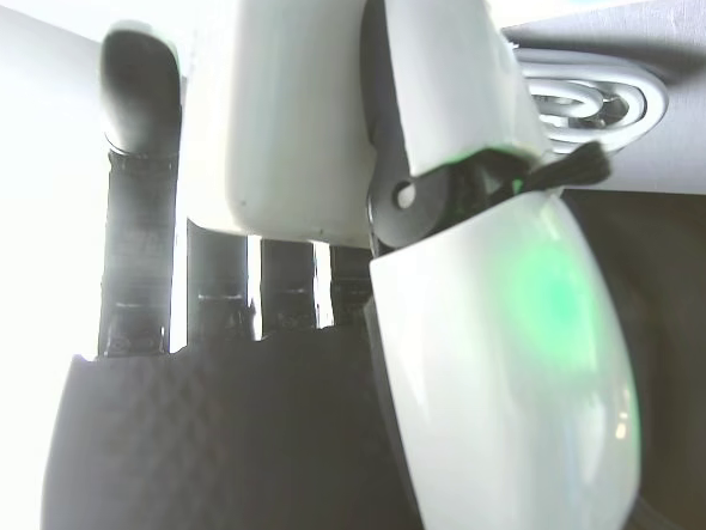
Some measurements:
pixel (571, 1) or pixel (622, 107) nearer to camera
Pixel (571, 1)
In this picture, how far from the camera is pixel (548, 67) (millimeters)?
168 millimetres
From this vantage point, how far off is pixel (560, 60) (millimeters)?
167 millimetres
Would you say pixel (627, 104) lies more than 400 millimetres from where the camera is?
No
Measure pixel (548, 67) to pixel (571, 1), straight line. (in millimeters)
67 millimetres
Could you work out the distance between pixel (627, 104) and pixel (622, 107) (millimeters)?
3 millimetres
